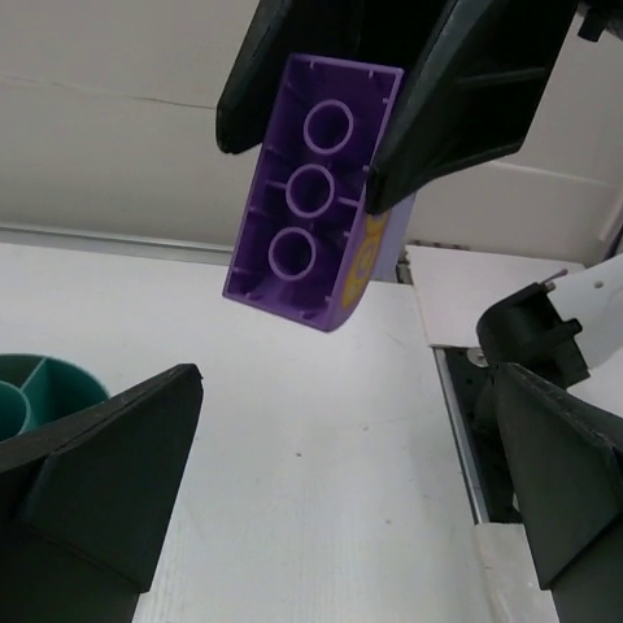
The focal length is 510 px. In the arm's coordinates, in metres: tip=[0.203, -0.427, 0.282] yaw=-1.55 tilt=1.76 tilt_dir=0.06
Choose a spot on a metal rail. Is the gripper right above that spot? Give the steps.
Metal rail: at (461, 428)
Spot straight below the gripper: (343, 374)
Gap right in the image ≈ 0.147 m
Gap up in the image ≈ 0.201 m (measured in the arm's xy plane; from this camera angle, the point appears below the landing spot)
Image right, in the arm's axes = (cos(yaw), sin(yaw)) = (cos(-1.55), sin(-1.55)) = (0.021, -1.000)
Image up, in the arm's axes = (-sin(yaw), cos(yaw)) = (1.000, 0.021)
Move = gap right · image right + gap up · image up = 0.147 · (0.021, -1.000) + 0.201 · (1.000, 0.021) = (0.204, -0.143) m
New position = tip + move = (0.203, -0.427) + (0.204, -0.143) = (0.407, -0.570) m
Distance to move = √(0.204² + (-0.143)²) = 0.249 m
Lined up (within 0.02 m)? 0.249 ≥ 0.02, so no
